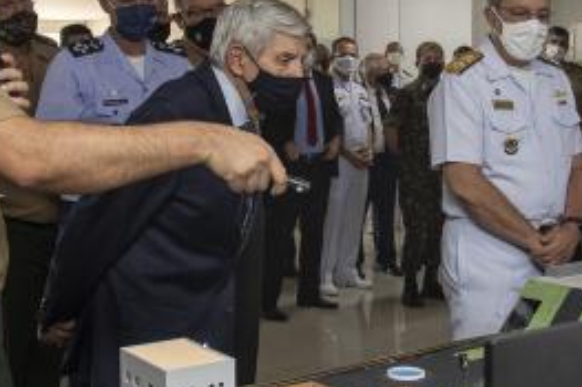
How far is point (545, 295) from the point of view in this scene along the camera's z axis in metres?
2.05

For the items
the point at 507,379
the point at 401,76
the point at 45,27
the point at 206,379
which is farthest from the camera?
the point at 45,27

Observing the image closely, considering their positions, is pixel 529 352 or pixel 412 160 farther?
pixel 412 160

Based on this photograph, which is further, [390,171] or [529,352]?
[390,171]

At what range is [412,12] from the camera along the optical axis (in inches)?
422

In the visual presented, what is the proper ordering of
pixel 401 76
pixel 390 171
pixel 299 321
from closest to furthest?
pixel 299 321 < pixel 390 171 < pixel 401 76

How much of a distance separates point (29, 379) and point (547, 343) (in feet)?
8.49

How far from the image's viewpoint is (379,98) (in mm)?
7549

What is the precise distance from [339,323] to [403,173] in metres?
1.13

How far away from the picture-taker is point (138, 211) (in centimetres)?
205

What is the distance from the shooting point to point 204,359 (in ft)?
4.44

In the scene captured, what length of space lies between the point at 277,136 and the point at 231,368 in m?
3.88

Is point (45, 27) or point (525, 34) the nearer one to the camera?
point (525, 34)

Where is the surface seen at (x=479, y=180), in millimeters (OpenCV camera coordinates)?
(523, -36, 2631)

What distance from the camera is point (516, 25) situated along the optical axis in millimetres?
2679

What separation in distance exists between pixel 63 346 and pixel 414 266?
3.74 m

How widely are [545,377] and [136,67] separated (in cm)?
231

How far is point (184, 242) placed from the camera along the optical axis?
2084mm

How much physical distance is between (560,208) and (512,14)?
597 millimetres

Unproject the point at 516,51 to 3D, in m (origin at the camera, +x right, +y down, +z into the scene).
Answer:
(0.65, -0.41, 2.72)

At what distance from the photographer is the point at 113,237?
2068mm

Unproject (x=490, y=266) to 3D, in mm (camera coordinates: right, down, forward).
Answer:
(560, 207, 2666)

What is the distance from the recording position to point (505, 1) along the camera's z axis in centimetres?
269
